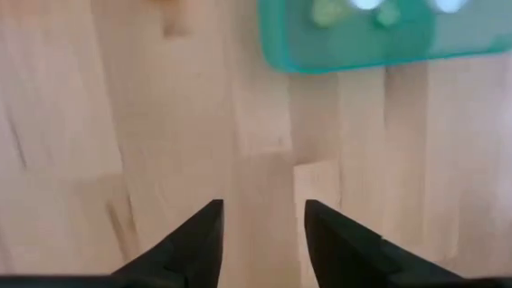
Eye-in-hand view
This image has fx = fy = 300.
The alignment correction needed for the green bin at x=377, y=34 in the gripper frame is 11 cm right and 7 cm up.
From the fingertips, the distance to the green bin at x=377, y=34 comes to 22 cm.
